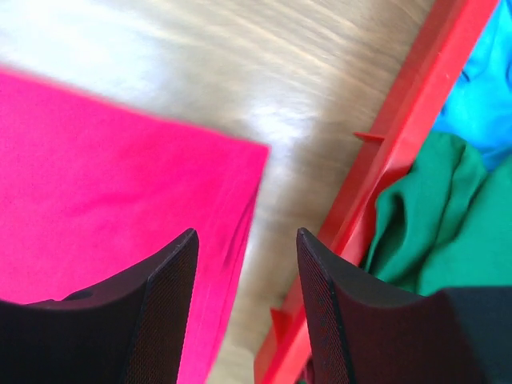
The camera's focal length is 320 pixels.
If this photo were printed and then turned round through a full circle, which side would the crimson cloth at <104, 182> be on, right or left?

left

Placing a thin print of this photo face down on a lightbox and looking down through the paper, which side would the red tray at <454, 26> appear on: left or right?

left

